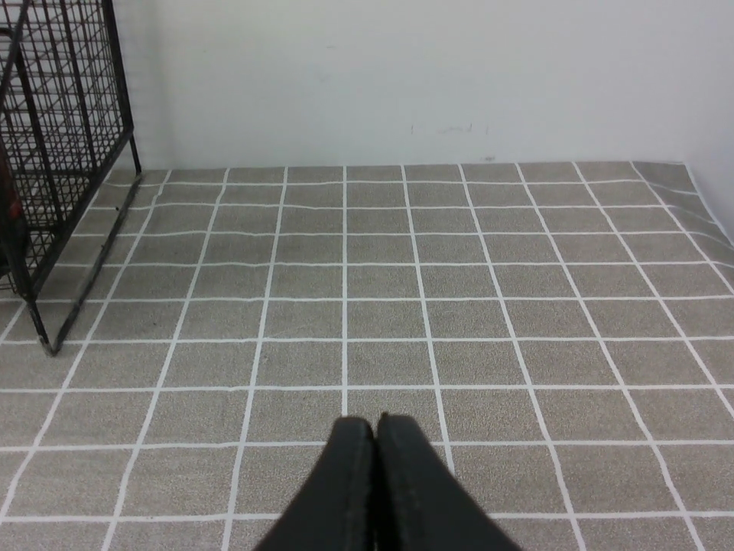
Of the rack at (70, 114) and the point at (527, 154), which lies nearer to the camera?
the rack at (70, 114)
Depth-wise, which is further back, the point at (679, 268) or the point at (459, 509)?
the point at (679, 268)
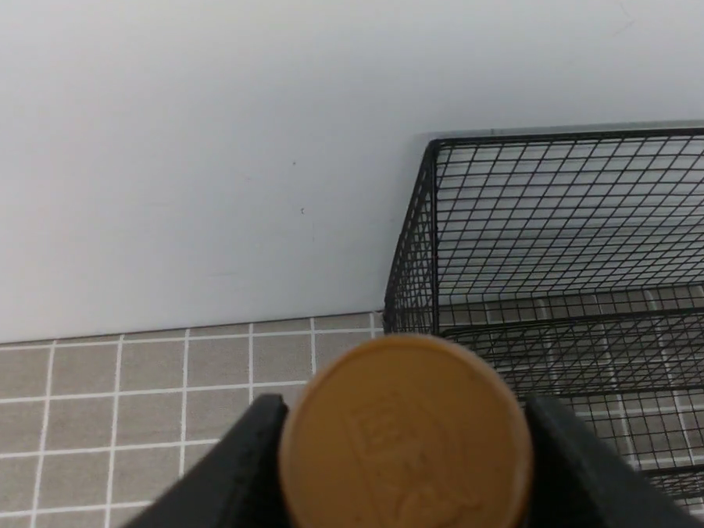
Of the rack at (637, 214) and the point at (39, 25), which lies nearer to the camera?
the point at (39, 25)
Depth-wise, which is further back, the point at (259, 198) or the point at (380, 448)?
the point at (259, 198)
